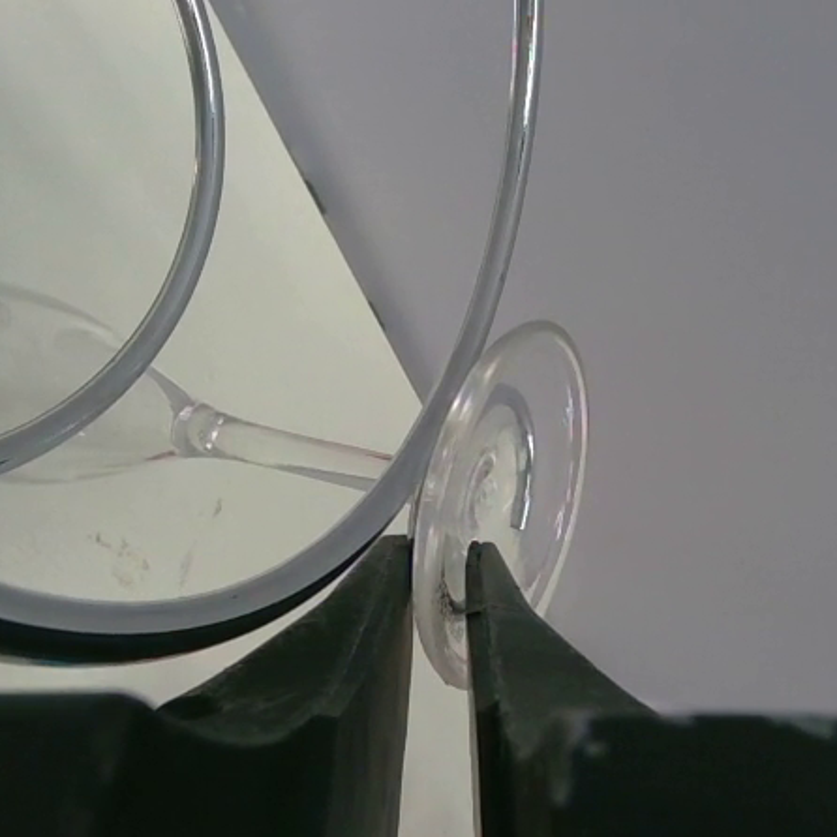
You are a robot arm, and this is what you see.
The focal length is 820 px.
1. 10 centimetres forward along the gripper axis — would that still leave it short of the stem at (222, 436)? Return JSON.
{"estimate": true}
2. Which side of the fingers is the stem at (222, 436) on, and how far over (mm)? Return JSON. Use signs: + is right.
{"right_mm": -121}
